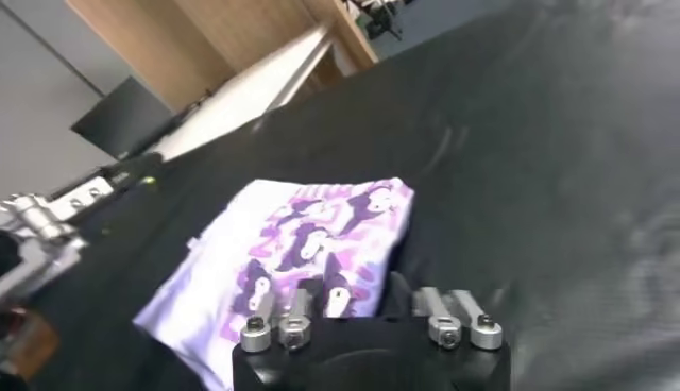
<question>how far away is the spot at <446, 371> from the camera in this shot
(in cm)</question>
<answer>Estimated at 13.2cm.</answer>
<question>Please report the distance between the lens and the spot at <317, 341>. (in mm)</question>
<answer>The depth is 151mm.</answer>
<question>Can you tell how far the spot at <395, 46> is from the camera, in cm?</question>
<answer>Around 296.2cm.</answer>
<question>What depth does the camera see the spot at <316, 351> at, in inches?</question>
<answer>Close to 5.7in.</answer>
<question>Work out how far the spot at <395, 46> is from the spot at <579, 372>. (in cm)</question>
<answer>315.6cm or so.</answer>
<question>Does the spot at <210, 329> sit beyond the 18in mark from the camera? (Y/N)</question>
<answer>N.</answer>
